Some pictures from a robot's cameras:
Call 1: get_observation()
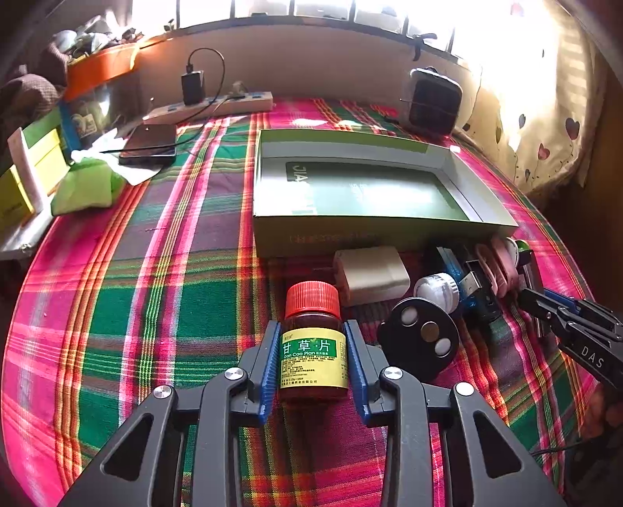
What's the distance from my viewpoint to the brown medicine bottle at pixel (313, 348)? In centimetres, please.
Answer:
Approx. 9.1 centimeters.
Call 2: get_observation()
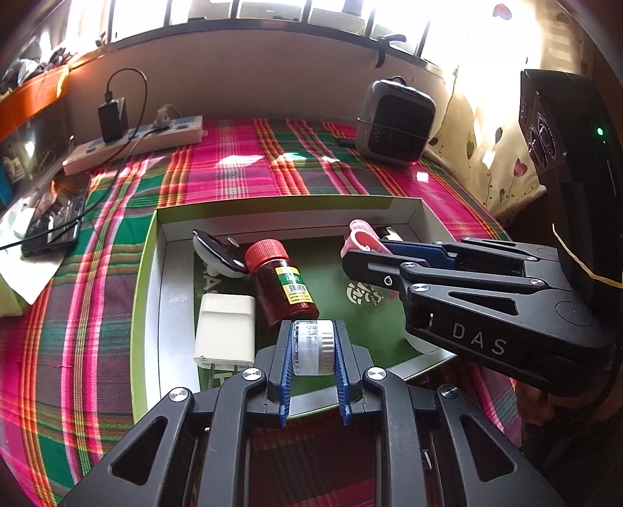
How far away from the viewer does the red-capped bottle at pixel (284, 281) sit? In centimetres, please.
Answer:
Approx. 13.2 centimeters.
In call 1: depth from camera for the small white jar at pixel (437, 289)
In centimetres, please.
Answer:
Approx. 12.7 centimeters.
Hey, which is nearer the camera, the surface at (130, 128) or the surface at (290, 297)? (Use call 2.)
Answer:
The surface at (290, 297).
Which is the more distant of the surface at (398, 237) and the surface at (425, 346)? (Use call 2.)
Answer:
The surface at (398, 237).
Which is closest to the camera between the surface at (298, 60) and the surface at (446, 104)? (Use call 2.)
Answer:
The surface at (298, 60).
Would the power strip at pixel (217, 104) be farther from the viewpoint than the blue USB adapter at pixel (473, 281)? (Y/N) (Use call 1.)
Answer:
Y.
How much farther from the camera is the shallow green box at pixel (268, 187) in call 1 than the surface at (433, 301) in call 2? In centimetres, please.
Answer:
13.7 centimeters.
